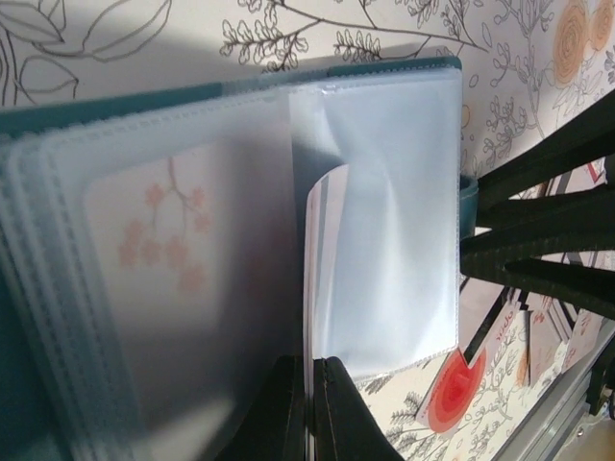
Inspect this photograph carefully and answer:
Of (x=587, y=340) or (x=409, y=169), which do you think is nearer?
(x=409, y=169)

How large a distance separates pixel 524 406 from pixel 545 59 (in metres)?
0.246

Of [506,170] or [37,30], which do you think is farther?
[506,170]

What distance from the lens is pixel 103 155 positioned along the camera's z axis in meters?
0.082

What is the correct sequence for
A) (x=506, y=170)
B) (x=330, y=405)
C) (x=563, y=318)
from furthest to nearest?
1. (x=563, y=318)
2. (x=506, y=170)
3. (x=330, y=405)

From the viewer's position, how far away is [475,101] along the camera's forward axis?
162 millimetres

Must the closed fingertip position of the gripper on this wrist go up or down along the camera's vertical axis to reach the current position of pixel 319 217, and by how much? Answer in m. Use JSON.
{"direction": "up", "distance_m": 0.038}

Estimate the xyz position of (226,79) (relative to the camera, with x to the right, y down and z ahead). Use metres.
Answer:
(-0.018, -0.034, 0.094)

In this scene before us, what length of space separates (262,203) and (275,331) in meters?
0.038

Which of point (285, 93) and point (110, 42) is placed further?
point (285, 93)

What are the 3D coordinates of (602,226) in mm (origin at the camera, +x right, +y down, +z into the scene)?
(84, -1, 118)

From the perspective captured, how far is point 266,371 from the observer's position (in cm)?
11.9

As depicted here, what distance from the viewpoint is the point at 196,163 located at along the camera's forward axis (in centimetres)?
9.3

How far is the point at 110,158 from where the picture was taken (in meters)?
0.083

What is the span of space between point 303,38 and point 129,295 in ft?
0.245

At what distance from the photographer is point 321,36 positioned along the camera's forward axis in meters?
0.107

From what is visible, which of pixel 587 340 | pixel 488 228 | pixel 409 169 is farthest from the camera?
pixel 587 340

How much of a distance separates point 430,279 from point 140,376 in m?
0.093

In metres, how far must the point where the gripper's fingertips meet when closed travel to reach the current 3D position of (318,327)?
0.025

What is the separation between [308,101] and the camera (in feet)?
0.346

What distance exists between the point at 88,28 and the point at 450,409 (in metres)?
0.228

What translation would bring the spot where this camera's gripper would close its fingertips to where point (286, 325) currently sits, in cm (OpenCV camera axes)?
(-0.7, -0.7, 2.6)

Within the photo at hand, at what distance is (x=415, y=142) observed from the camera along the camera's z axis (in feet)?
0.406

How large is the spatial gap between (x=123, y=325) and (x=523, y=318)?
24.3 cm

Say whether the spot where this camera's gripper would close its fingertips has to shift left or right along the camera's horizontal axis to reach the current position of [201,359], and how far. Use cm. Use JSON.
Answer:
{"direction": "left", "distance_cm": 2.8}

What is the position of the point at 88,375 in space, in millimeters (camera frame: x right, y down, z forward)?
(-49, 32, 92)

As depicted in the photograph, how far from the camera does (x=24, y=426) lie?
87mm
